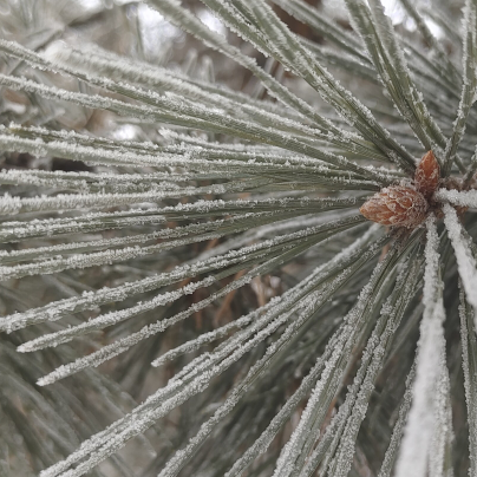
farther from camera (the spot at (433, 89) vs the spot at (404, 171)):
The spot at (433, 89)
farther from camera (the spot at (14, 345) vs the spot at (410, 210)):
The spot at (14, 345)
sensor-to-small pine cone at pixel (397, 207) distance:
16.6 centimetres
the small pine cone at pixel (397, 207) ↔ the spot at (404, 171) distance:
1.7 centimetres
